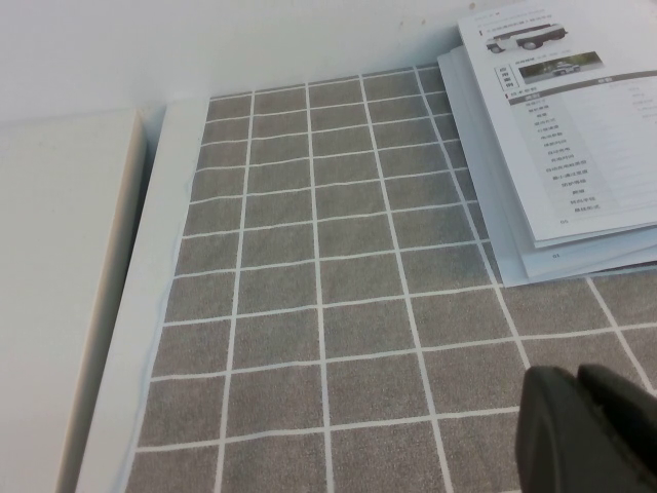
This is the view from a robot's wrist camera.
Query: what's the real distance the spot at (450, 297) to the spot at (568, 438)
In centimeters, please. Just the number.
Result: 28.4
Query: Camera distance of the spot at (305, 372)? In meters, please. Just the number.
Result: 0.340
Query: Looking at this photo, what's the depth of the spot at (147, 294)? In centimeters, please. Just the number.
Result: 40.5
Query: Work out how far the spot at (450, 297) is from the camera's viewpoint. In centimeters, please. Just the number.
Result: 36.6
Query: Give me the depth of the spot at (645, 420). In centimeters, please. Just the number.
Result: 8.9
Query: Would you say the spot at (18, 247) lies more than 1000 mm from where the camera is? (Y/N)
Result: N
